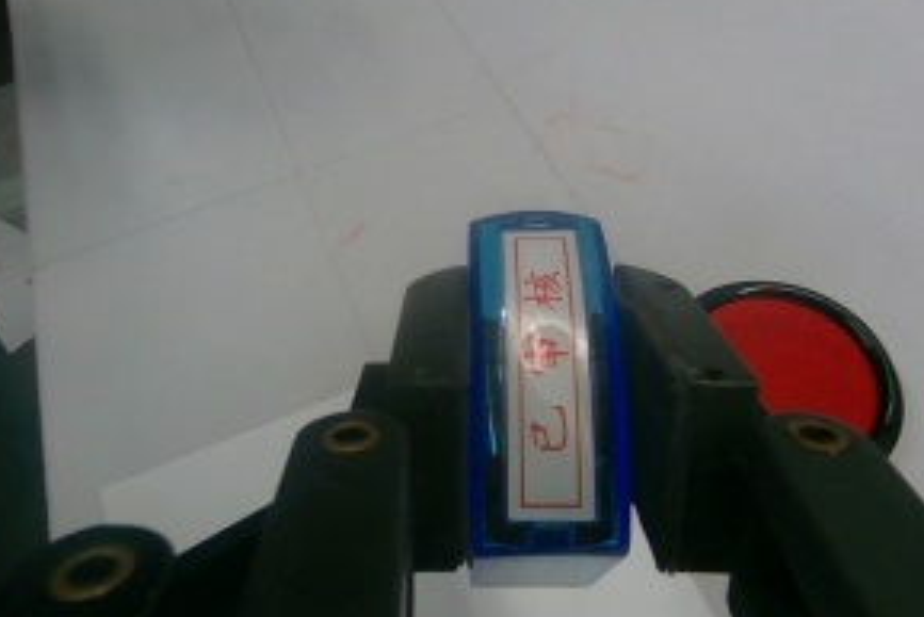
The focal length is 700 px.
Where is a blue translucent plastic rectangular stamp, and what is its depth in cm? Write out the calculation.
Location: (548, 378)
Opposite edges: (549, 212), (549, 583)
Size in pixels = 583 - 212 = 371 px
Physical size ~ 4.6 cm
Depth = focal length * physical size / size in pixels = 700 * 4.6 / 371 = 8.7 cm
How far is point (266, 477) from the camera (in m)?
0.211
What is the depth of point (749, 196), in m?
0.258
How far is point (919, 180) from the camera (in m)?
0.257
